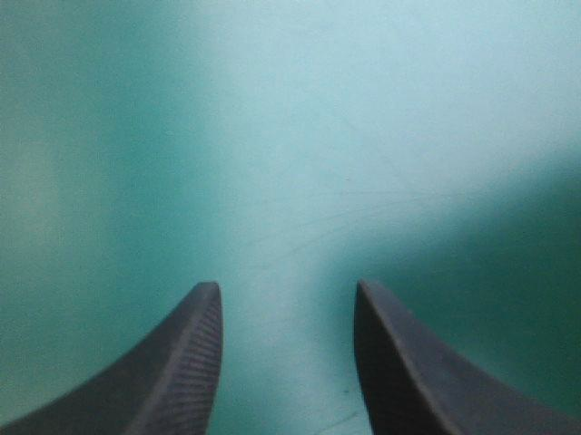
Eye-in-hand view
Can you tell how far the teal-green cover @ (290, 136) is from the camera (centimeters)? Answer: About 35.6 centimeters from the camera.
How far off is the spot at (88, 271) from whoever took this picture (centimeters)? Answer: Its depth is about 29.7 centimeters.
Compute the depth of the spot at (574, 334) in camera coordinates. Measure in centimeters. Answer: Around 30.5 centimeters.
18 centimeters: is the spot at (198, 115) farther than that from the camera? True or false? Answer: True
